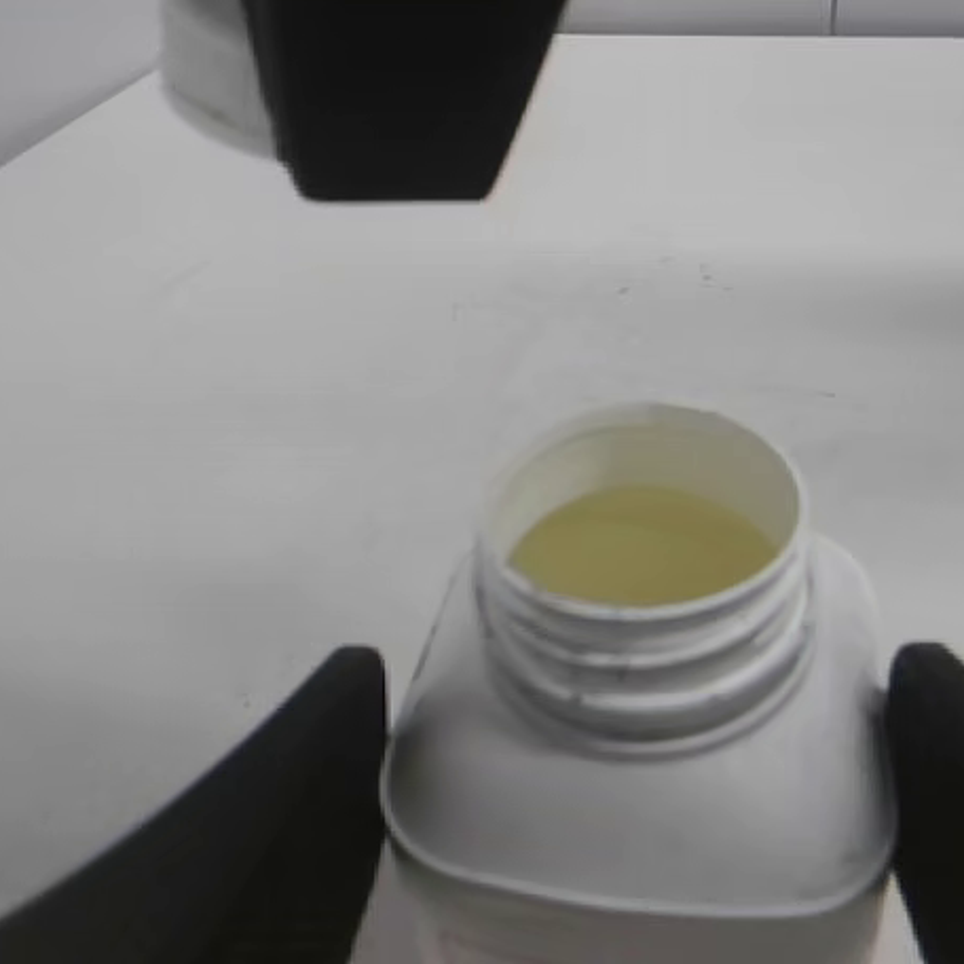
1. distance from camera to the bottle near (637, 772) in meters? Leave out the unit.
0.098
